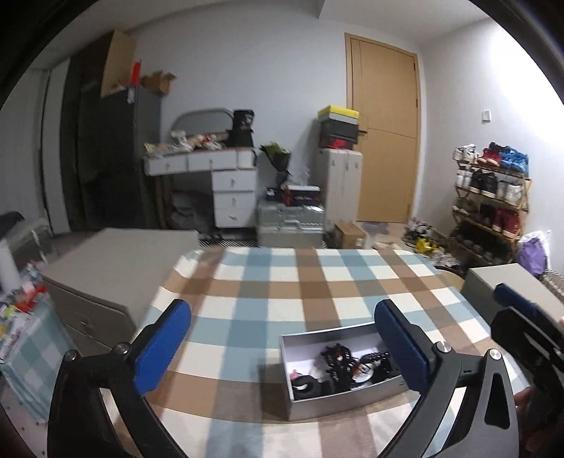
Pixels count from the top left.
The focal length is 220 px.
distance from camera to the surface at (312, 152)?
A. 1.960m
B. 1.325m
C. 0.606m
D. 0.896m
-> A
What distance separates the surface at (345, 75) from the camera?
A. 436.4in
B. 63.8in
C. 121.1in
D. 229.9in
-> B
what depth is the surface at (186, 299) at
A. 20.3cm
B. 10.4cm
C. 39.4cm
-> C
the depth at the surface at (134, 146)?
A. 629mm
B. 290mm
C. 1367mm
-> C
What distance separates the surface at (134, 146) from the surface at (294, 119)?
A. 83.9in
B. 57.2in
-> B
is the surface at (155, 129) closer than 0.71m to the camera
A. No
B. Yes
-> A
